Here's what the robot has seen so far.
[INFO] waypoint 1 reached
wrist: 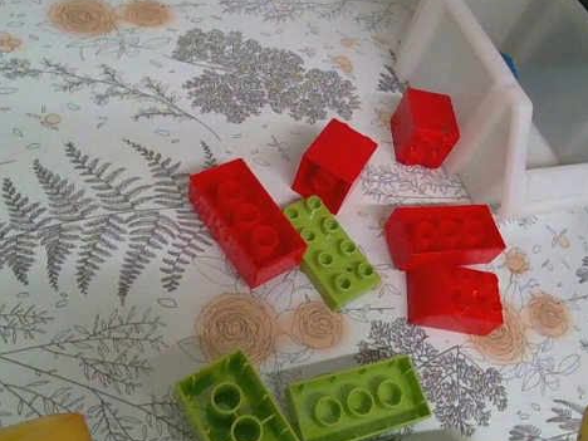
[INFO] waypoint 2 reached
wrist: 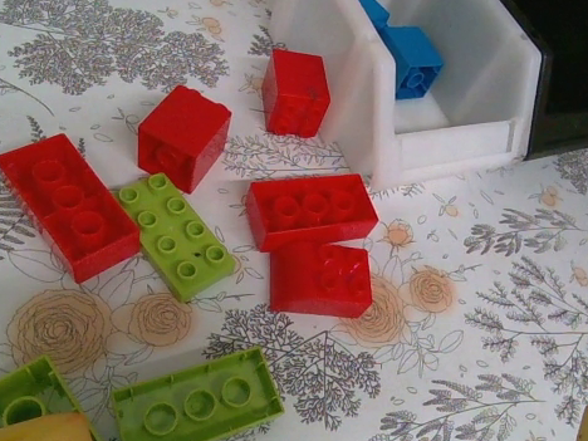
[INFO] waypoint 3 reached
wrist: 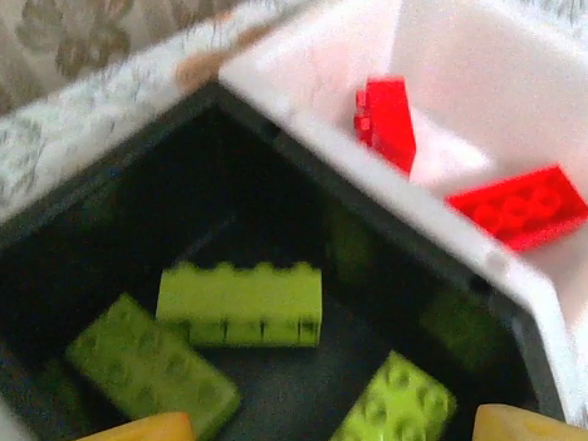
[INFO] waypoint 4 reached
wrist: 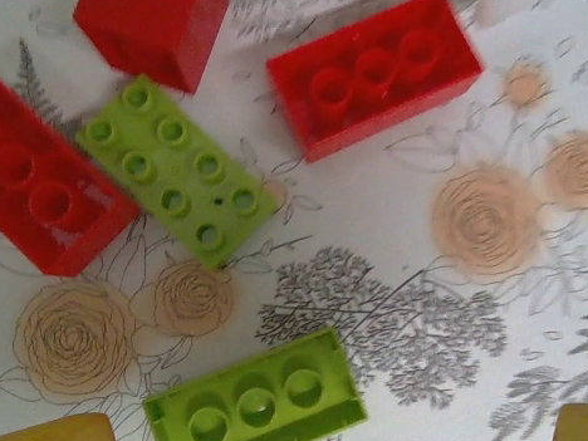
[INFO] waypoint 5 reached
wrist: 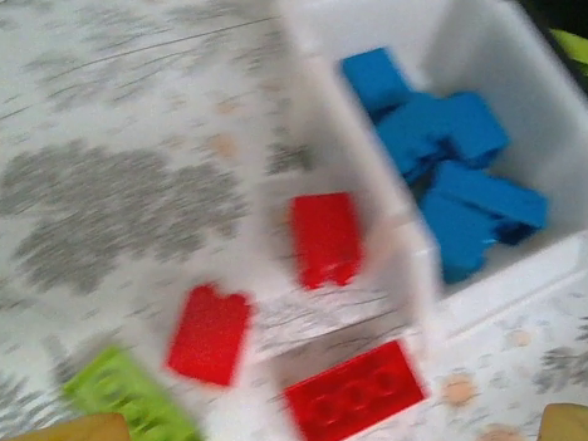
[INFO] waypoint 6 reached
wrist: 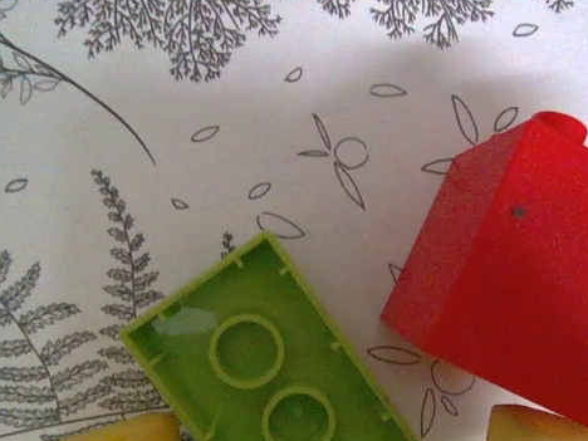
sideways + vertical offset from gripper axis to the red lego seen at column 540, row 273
Right by 0.030 m; up by 0.038 m.
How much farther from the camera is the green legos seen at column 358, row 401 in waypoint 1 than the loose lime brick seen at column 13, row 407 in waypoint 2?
0.058 m.
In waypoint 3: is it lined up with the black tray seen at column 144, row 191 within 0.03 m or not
No.
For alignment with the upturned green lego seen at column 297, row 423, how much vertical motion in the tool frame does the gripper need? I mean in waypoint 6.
Up by 0.005 m.
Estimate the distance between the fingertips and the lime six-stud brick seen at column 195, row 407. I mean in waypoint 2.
0.124 m.
